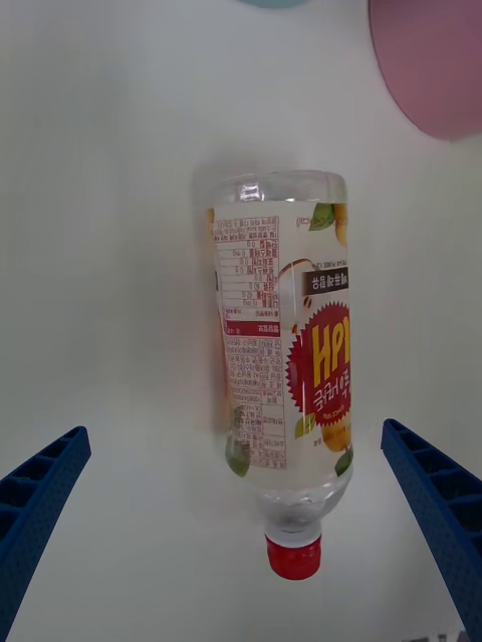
Width of the bottle near (285, 371) please.
78 mm
In three-dimensional space, how far apart are the bottle near (285, 371) and the pink bin near (433, 59)?
201 mm
